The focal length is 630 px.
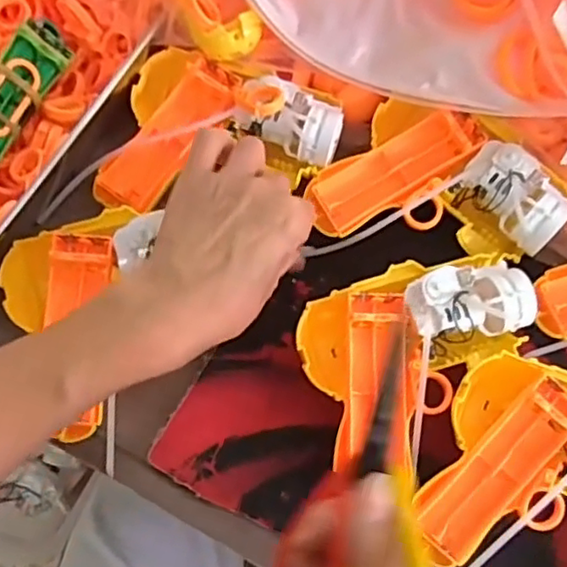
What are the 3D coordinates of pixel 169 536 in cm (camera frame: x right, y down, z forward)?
(-9.2, 20.3, 48.7)

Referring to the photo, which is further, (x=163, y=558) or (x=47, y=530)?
(x=47, y=530)

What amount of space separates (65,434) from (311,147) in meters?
0.227

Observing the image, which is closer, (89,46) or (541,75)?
(541,75)

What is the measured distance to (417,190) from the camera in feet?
1.336

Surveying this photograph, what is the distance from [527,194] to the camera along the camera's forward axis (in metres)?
0.398

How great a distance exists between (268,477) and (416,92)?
0.256 m

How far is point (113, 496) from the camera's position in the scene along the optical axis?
0.492 m

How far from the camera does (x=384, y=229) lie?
410 millimetres

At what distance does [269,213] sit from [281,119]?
0.362ft

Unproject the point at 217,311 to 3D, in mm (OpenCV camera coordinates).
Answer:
(-32, 14, 310)

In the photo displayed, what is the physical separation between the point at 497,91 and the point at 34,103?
28.0 cm

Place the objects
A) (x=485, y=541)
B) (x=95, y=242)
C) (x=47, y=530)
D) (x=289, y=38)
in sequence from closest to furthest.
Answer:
(x=485, y=541) → (x=95, y=242) → (x=289, y=38) → (x=47, y=530)

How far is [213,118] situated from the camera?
42.4cm

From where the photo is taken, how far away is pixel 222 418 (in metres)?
0.373

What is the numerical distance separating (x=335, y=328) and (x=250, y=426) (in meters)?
0.078

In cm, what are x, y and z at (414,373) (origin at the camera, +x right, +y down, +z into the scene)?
(7.4, 5.1, 35.3)

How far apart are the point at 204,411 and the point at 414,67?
0.820 ft

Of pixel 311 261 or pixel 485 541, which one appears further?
pixel 311 261

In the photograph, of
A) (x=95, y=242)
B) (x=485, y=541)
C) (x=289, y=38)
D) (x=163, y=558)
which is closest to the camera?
(x=485, y=541)

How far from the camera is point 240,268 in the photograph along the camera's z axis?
317mm

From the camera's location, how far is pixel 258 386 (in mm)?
386

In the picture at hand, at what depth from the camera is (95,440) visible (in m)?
0.356
